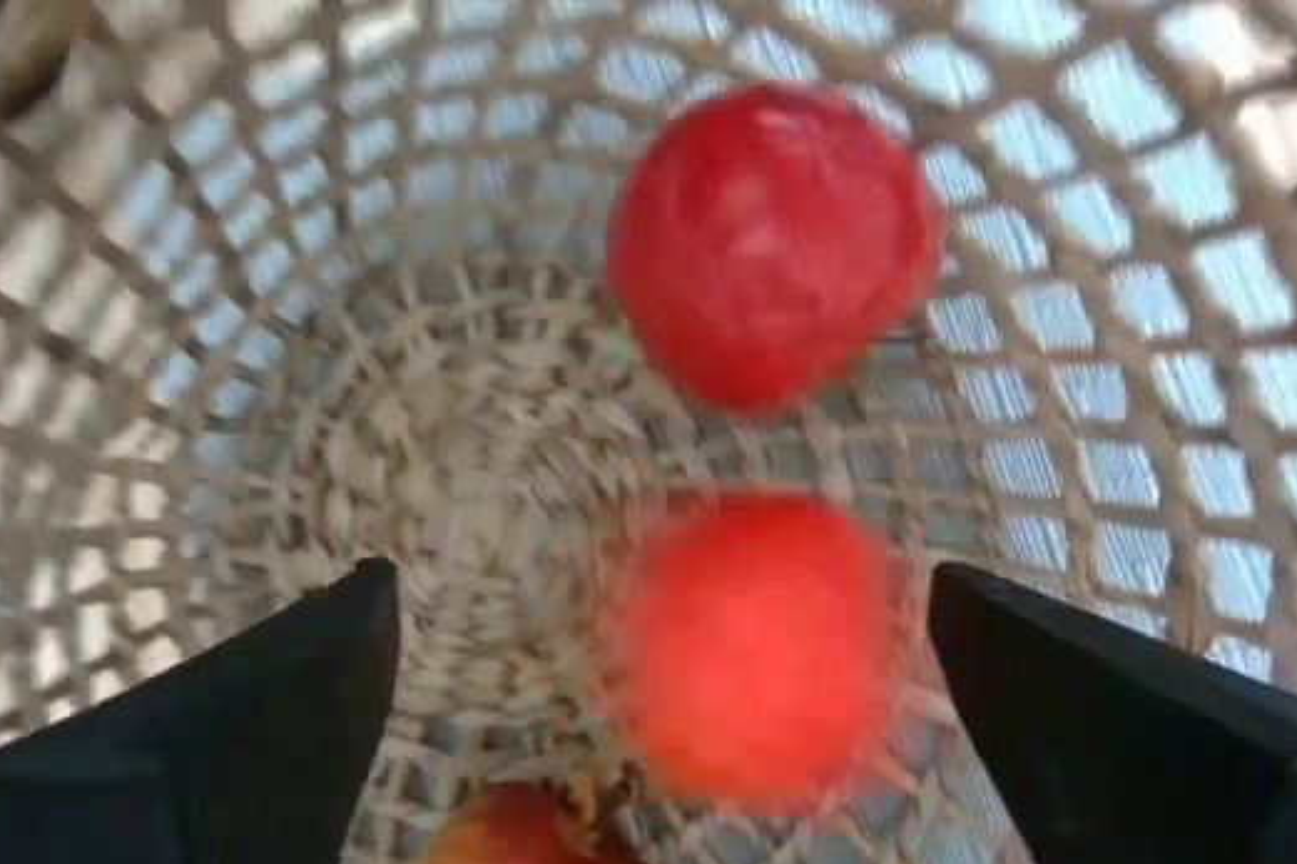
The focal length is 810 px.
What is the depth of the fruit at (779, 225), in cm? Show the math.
True span ≈ 6.8 cm
Edges: (647, 354), (879, 129)
Span in the image = √((879 − 647)² + (354 − 129)²) = 323 px
Depth = focal length × true span / span in the image = 810 × 6.8 / 323 = 17.1 cm
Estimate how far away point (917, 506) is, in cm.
23.1
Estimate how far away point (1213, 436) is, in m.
0.185
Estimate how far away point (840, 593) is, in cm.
16.9
